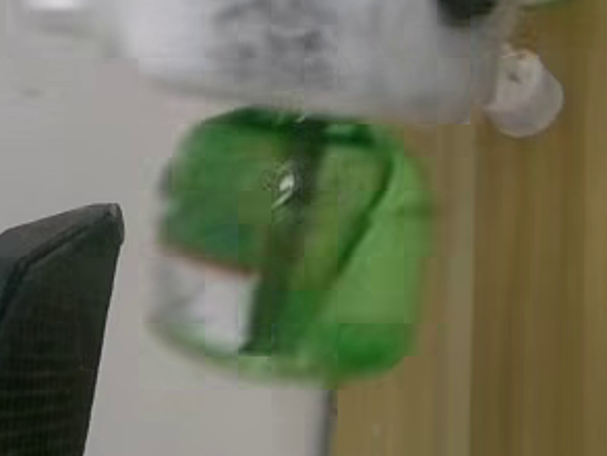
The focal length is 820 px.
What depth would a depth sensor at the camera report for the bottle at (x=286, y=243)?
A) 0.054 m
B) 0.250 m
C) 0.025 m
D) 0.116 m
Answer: D)
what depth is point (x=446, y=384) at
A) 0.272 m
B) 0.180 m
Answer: A)
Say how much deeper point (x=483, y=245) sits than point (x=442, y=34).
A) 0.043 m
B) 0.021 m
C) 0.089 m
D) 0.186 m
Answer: D)
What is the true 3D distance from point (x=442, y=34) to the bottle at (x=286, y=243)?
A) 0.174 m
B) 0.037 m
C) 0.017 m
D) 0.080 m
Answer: B)
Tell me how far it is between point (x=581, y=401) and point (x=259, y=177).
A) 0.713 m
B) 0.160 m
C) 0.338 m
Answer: B)
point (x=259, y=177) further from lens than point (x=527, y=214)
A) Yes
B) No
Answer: B)
